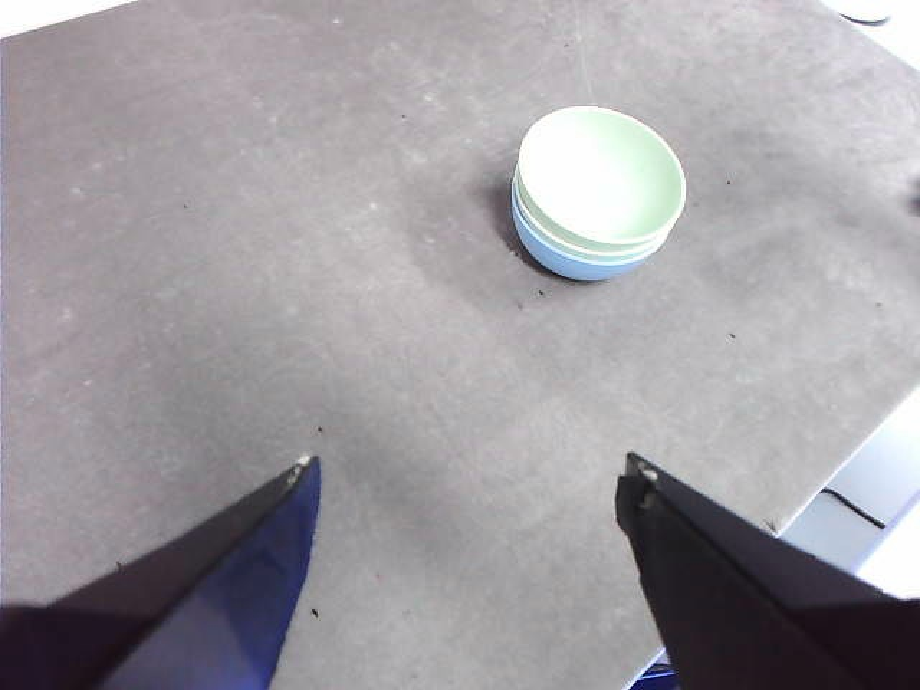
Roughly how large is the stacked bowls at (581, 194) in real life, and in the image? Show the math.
True size ≈ 14.8 cm
Edges: (511, 194), (686, 194)
Size in the image = 686 − 511 = 175 px
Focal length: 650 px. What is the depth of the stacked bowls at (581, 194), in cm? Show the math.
Distance from the camera = focal length × true size / size in the image = 650 × 14.8 / 175 = 55.0 cm
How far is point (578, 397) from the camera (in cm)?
51.2
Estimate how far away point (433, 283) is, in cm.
55.2
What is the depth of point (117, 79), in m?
0.627
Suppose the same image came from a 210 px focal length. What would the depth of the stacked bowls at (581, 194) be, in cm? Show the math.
Distance from the camera = focal length × true size / size in the image = 210 × 14.8 / 175 = 17.8 cm
